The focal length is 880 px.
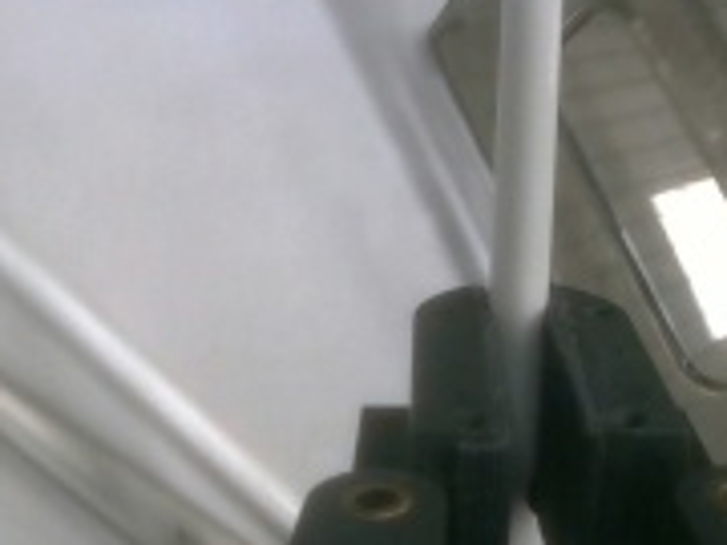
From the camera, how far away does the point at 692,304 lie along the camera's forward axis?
0.181 m

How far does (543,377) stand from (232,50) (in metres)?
0.146

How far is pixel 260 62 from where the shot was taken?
212 mm

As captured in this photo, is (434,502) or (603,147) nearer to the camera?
(434,502)

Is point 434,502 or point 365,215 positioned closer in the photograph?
point 434,502

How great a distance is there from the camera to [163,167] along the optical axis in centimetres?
19.1

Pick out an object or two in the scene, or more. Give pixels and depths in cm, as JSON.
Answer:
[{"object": "white chopstick", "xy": [523, 58], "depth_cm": 9.1}]

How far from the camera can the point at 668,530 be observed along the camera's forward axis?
67mm

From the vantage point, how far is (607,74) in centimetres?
18.4

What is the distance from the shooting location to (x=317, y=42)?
0.220 m

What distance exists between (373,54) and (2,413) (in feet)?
0.408

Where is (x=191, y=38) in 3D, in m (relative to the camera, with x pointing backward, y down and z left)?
(-0.206, -0.054, 0.039)

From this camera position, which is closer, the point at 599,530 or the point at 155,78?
the point at 599,530

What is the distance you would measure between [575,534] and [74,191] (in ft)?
0.449

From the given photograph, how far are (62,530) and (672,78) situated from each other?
141 millimetres

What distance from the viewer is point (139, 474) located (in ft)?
0.536

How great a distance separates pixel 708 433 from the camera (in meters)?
0.185

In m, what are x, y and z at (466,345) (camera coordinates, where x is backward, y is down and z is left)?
(-0.086, 0.007, -0.010)
